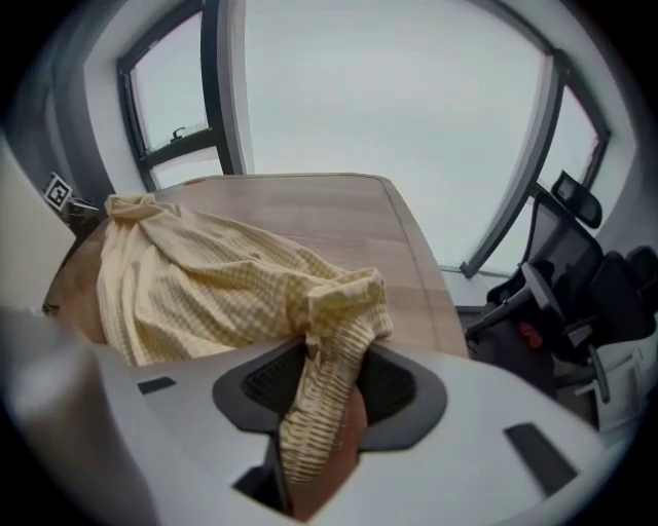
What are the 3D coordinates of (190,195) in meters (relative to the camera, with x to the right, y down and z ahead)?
(-0.405, -0.189, 0.346)

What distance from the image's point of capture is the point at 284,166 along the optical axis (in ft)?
2.408

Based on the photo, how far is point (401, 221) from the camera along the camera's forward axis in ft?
0.783

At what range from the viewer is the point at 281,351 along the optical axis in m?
0.084

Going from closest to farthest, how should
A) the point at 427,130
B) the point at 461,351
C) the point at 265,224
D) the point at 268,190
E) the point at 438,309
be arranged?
the point at 461,351 → the point at 438,309 → the point at 265,224 → the point at 268,190 → the point at 427,130

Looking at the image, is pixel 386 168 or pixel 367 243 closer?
pixel 367 243

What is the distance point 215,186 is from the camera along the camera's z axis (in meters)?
0.378

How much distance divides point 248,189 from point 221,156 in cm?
56.4

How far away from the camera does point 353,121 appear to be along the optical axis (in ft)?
1.792

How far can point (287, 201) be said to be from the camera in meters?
0.281

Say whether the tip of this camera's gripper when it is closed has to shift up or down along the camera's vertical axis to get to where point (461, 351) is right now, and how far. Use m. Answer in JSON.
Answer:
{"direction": "down", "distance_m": 0.029}

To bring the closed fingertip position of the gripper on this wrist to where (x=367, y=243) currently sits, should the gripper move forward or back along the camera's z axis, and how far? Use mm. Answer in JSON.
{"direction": "forward", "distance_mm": 90}

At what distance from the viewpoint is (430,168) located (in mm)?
631

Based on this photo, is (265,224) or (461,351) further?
(265,224)

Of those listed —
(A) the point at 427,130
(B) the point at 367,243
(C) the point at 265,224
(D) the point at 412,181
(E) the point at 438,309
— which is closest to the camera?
(E) the point at 438,309

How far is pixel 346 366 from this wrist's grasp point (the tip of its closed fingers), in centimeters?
3.1

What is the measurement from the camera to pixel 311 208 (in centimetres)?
26.2

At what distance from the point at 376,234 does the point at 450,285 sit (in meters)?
1.095

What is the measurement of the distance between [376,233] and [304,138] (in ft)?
2.309

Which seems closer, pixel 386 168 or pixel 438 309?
pixel 438 309

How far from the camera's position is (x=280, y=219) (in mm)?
236

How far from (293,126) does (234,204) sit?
597 mm

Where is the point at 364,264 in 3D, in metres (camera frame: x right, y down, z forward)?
(0.040, 0.005, 0.172)

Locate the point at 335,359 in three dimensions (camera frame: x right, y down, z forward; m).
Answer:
(0.005, 0.069, 0.098)

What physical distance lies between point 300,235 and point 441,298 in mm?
185

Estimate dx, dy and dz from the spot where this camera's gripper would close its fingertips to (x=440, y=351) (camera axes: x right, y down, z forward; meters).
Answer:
(0.102, 0.025, -0.003)

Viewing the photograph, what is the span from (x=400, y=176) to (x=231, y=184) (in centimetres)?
74.4
